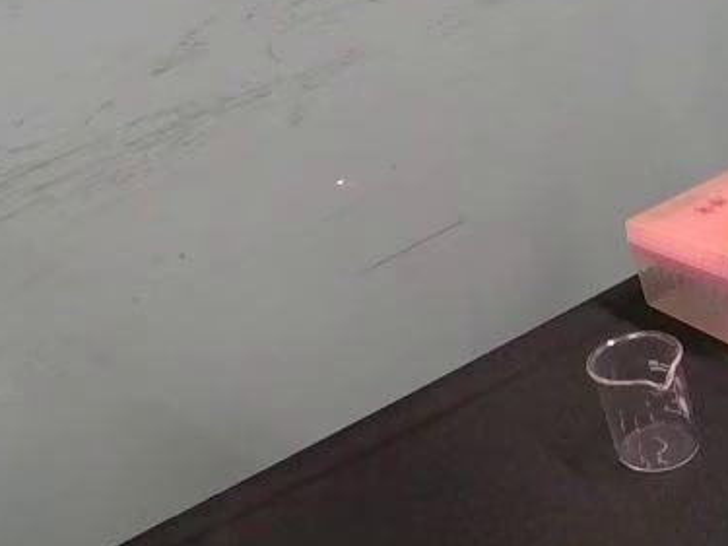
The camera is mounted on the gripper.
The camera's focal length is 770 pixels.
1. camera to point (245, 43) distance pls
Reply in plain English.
58.4 centimeters.
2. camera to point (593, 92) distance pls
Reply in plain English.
65.7 centimeters.
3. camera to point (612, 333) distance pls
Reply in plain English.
45.6 centimeters.
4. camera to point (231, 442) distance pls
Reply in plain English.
65.4 centimeters.
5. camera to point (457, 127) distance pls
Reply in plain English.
63.5 centimeters.
